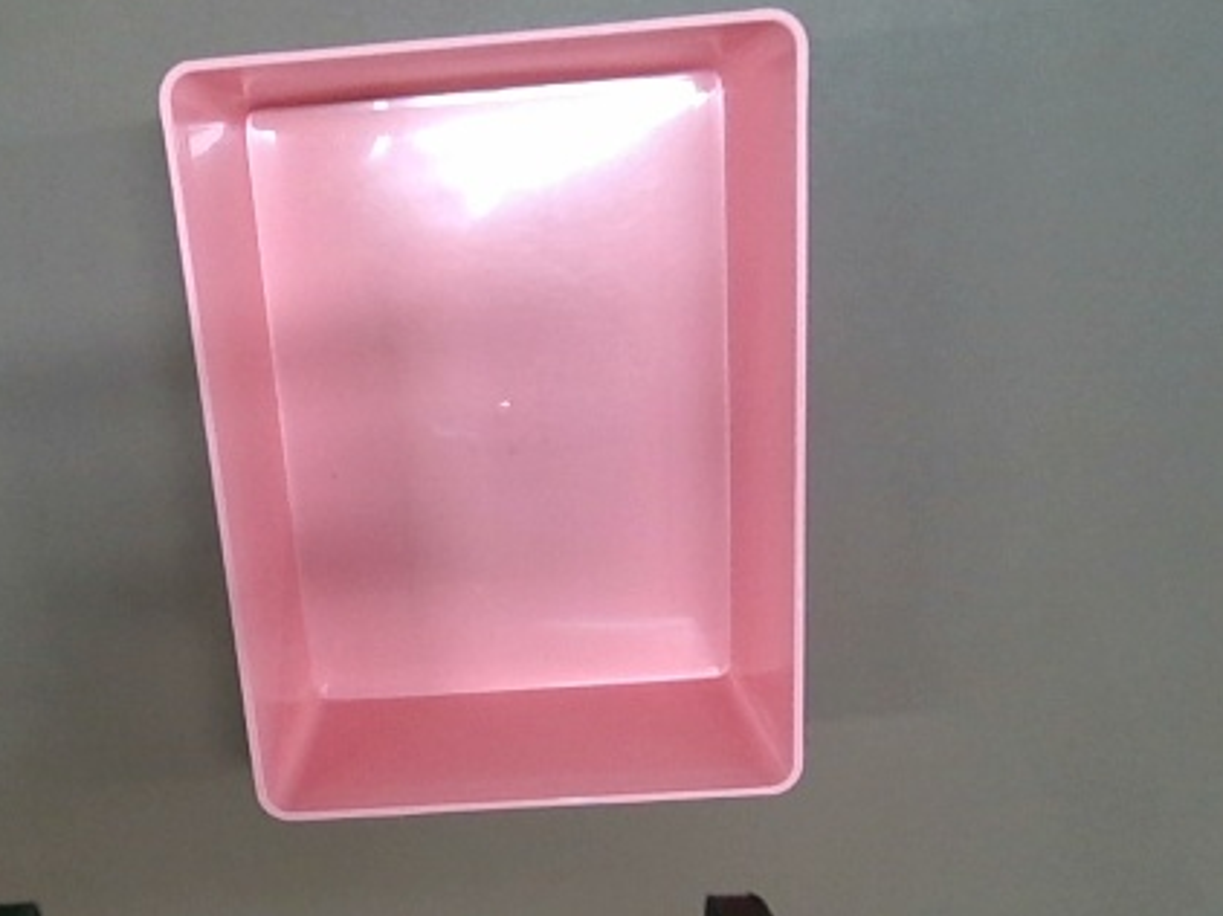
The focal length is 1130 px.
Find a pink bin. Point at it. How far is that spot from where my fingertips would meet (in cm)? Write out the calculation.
Where the fingertips would meet: at (376, 914), depth ≈ 16.4 cm
Pink bin: at (769, 386), depth ≈ 48.1 cm
Forward = object depth − fingertip depth = 48.1 − 16.4 = 31.7 cm
Right of the fingertips ≈ 14.8 cm
Down from the fingertips ≈ -11.1 cm
Straight-line distance = √(forward² + right² + down²) = √(31.7² + 14.8² + (-11.1)²) = 36.7 cm
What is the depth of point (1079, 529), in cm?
55.6
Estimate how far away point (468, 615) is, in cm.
58.2
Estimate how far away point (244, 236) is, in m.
0.514
